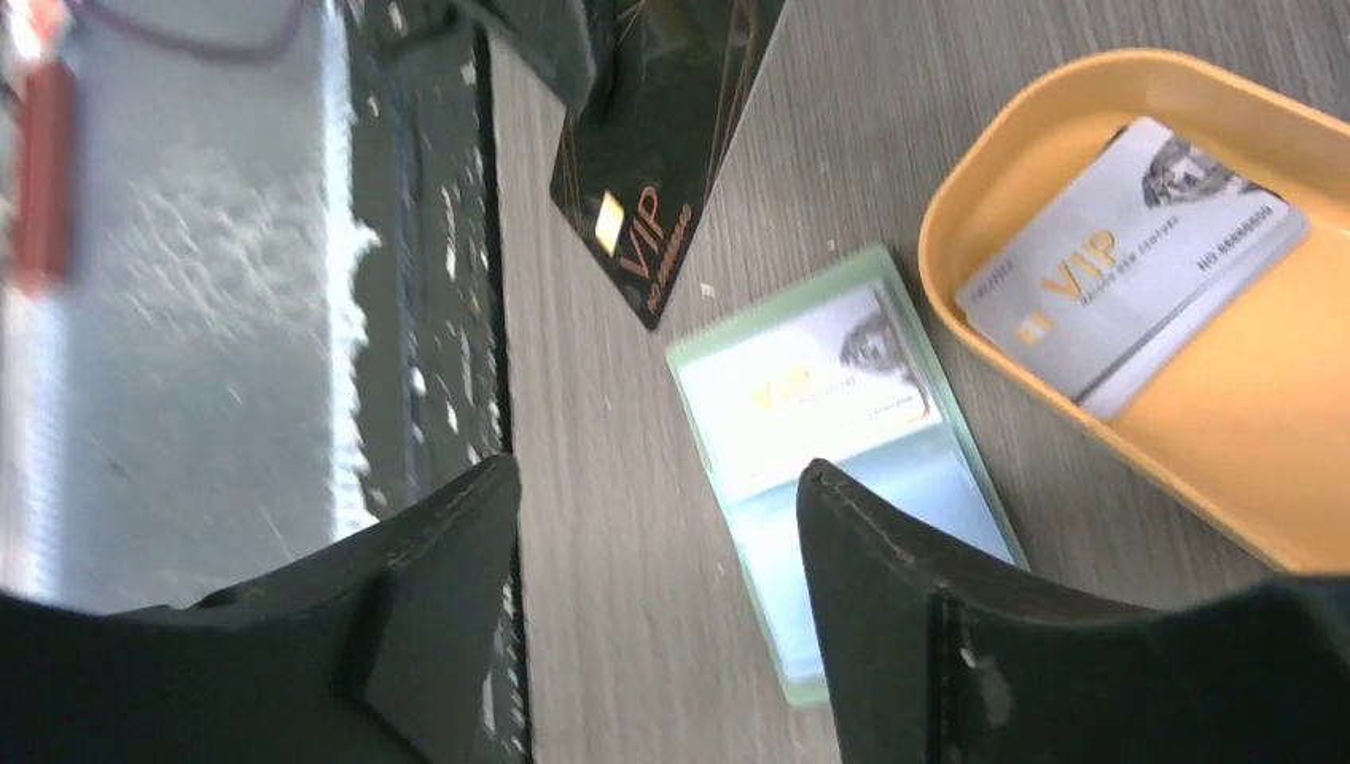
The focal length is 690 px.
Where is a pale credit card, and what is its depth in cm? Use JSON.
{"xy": [807, 393], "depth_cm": 27.7}
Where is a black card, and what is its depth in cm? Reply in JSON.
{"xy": [639, 158], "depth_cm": 13.6}
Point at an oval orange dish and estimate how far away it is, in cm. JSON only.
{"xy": [1229, 430], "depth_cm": 21.6}
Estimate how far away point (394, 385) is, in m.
0.39
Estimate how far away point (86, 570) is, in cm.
52.3
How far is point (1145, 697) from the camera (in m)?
0.05
